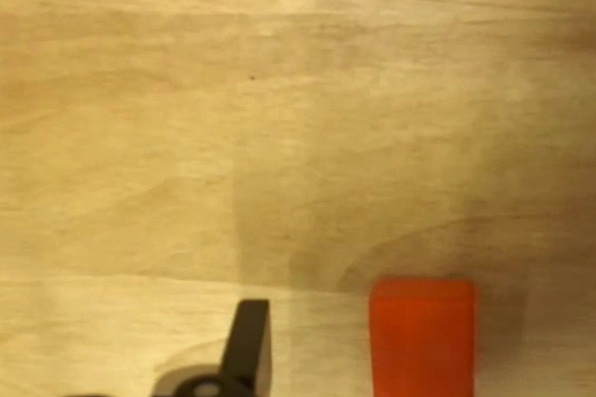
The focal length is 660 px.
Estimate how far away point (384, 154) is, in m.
0.18
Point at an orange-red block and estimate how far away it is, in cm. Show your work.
Location: (420, 307)
Opposite edges: (370, 339), (474, 342)
Apparent span = √((474 - 370)² + (342 - 339)²) = 104 px
Actual span ≈ 2.7 cm
Distance = focal length × actual span / apparent span = 660 × 2.7 / 104 = 17.1 cm
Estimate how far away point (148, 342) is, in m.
0.21
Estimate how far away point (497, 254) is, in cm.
18.2
